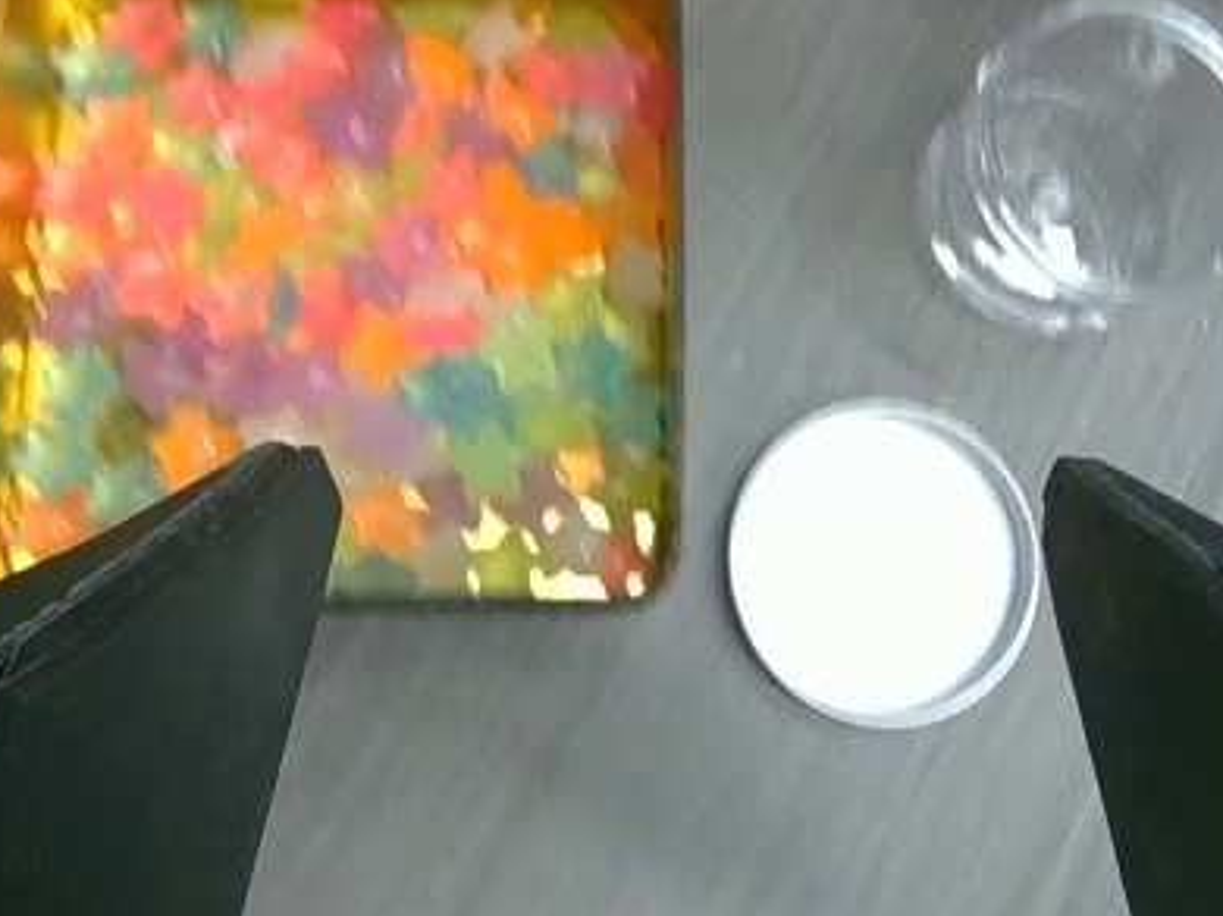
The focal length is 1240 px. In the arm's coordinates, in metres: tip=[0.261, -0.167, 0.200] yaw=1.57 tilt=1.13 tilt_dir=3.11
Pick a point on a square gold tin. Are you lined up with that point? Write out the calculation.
Square gold tin: pixel (597, 531)
Spot straight below the gripper: (634, 567)
Error right in the picture ≈ -0.010 m
Error up in the picture ≈ 0.009 m
Picture right, in the arm's axes = (cos(yaw), sin(yaw)) = (cos(1.57), sin(1.57)) = (0.001, 1.000)
Picture up, in the arm's axes = (-sin(yaw), cos(yaw)) = (-1.000, 0.001)
Move = error right × picture right + error up × picture up = -0.010 × (0.001, 1.000) + 0.009 × (-1.000, 0.001) = (-0.009, -0.010) m
Goal = tip + move = (0.261, -0.167) + (-0.009, -0.010) = (0.252, -0.177) m
Distance to move = √((-0.009)² + (-0.010)²) = 0.013 m
Lined up (within 0.02 m)? 0.013 < 0.02, so yes
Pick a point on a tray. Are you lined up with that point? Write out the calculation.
Tray: pixel (318, 186)
Spot straight below the gripper: (634, 567)
Error right in the picture ≈ -0.087 m
Error up in the picture ≈ 0.102 m
Picture right, in the arm's axes = (cos(yaw), sin(yaw)) = (cos(1.57), sin(1.57)) = (0.001, 1.000)
Picture up, in the arm's axes = (-sin(yaw), cos(yaw)) = (-1.000, 0.001)
Move = error right × picture right + error up × picture up = -0.087 × (0.001, 1.000) + 0.102 × (-1.000, 0.001) = (-0.102, -0.087) m
Goal = tip + move = (0.261, -0.167) + (-0.102, -0.087) = (0.159, -0.254) m
Distance to move = √((-0.102)² + (-0.087)²) = 0.134 m
Lined up (within 0.02 m)? 0.134 ≥ 0.02, so no
